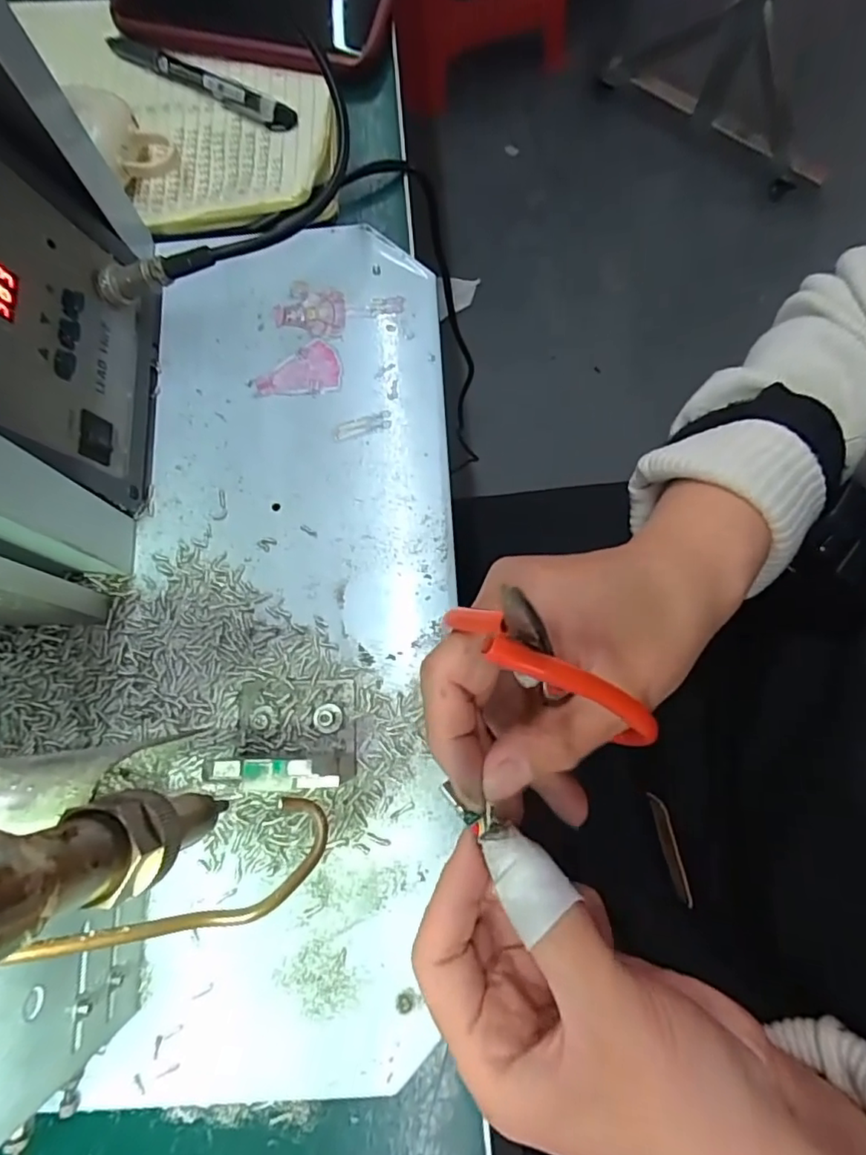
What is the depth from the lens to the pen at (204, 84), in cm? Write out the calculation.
Edges: (109, 37), (296, 125)
Physical size across the view ~ 12.3 cm
Apparent size = sqrt((296 - 109)**2 + (125 - 37)**2) = 207 px
Focal length ~ 570 px
Depth = focal length * physical size / apparent size = 570 * 12.3 / 207 = 33.9 cm
